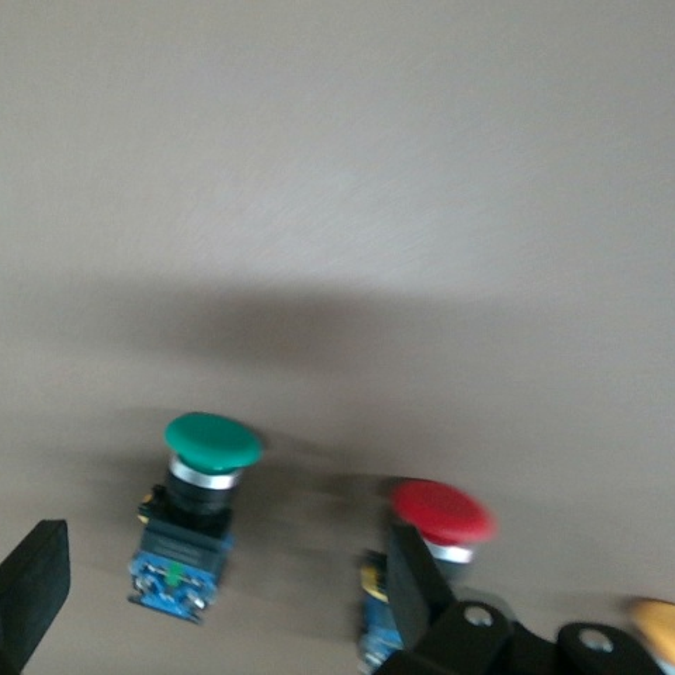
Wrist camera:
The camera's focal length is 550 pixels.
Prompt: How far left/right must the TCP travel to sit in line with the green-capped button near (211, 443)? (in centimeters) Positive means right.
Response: -1.1

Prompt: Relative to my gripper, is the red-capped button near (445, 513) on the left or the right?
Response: right

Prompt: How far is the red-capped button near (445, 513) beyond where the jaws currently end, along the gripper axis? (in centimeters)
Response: 4.3

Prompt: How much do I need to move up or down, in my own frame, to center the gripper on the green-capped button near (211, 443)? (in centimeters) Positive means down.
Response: -1.3

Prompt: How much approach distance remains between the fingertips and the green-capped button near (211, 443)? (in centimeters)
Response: 5.1

